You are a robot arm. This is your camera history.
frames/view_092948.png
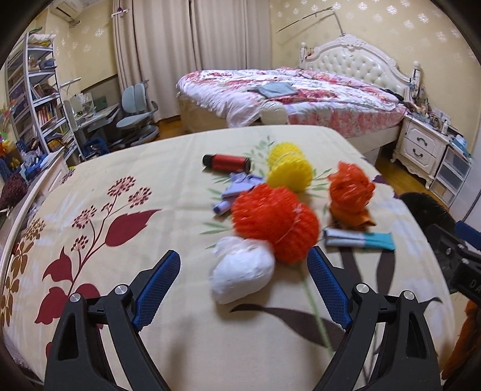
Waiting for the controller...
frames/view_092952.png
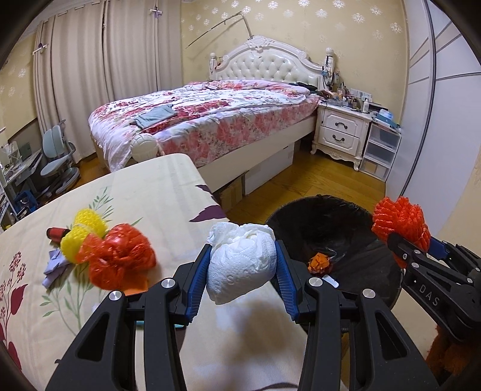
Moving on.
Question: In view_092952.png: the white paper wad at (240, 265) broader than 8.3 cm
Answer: no

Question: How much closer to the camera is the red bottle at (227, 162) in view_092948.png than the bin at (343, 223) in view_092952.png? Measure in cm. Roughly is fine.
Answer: 11 cm

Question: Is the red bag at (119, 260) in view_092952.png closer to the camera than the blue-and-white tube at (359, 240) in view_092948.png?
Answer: yes

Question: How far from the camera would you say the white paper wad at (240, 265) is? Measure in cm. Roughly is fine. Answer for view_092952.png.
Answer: 9 cm

